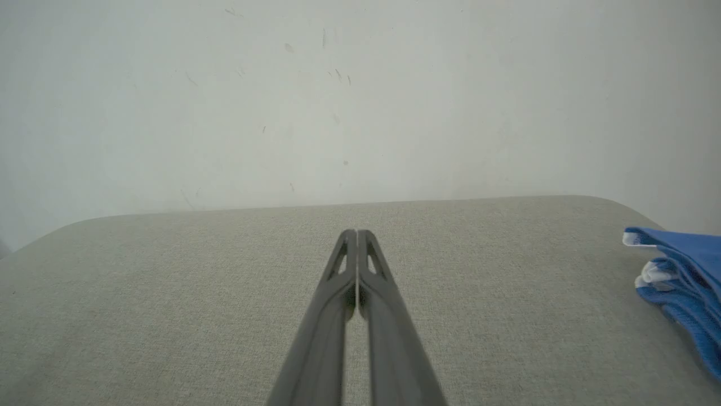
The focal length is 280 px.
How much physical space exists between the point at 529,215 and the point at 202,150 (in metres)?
0.623

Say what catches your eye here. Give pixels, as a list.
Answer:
- garment [684, 276]

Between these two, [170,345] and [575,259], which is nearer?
[170,345]

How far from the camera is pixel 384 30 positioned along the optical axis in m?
0.437

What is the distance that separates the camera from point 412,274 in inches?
11.21

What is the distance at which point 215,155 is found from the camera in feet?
1.905

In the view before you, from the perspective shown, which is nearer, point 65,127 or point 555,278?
point 555,278

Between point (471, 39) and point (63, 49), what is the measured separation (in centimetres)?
77.0

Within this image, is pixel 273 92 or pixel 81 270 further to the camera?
pixel 273 92

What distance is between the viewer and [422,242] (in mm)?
338

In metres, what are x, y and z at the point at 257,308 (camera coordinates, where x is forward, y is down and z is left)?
(0.261, 0.081, 0.100)

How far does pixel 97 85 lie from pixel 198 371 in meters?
0.651

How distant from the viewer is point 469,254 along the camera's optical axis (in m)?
0.310

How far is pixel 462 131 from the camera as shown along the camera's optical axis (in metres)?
0.502

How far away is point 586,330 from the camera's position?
0.213m

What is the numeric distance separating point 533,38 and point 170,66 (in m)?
0.632

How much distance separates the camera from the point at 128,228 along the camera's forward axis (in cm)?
46.7

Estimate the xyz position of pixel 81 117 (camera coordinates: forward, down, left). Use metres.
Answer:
(0.566, -0.232, 0.609)
